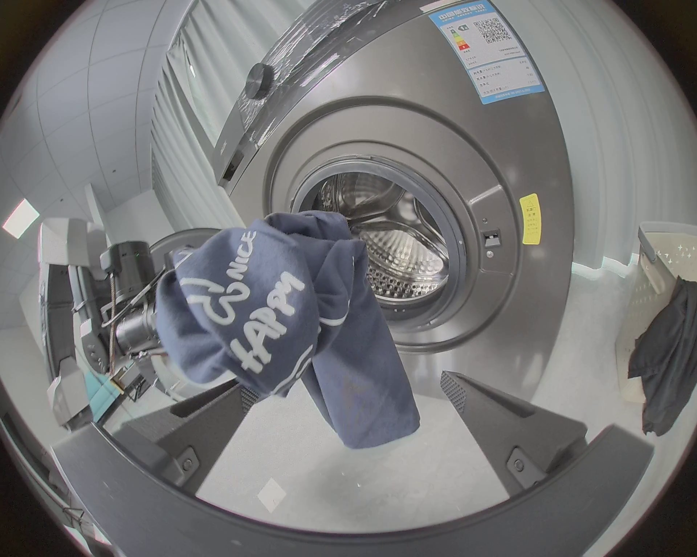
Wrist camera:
(1) Compare the depth of the spot at column 474, row 307 and the spot at column 437, row 258; which is closer to the camera?
Solution: the spot at column 474, row 307
(2) Camera distance of the spot at column 418, row 152 in inches? A rough figure will do.
Solution: ~7 inches
(3) Who's closer to the camera, the spot at column 428, row 430 or the spot at column 290, row 405?
Solution: the spot at column 428, row 430
(4) Depth to the spot at column 366, row 167, please. Report lengths in inches. A rough figure will do.
Solution: ~8 inches
